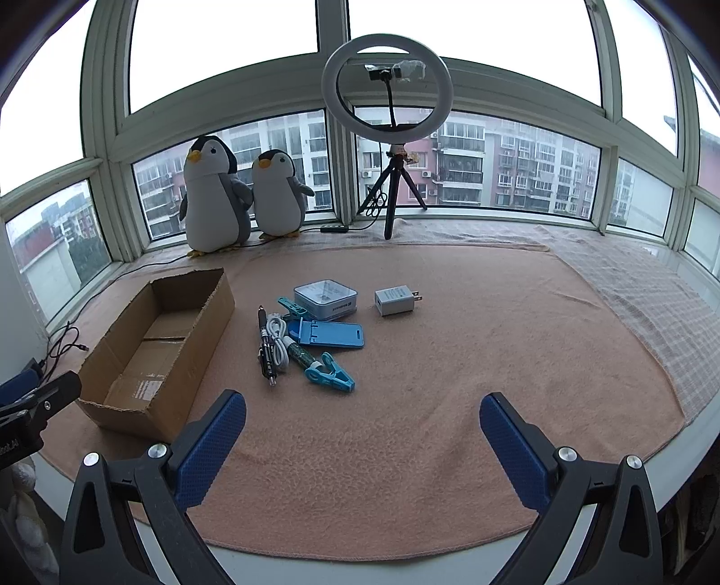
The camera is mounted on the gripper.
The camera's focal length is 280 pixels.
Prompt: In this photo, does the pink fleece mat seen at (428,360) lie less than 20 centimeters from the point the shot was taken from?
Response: nope

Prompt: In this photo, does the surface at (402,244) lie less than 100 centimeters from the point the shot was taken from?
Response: yep

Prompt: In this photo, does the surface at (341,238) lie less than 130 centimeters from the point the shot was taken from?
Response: yep

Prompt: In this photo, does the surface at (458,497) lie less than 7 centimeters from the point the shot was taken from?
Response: nope

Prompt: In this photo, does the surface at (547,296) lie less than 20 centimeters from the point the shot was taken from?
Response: nope

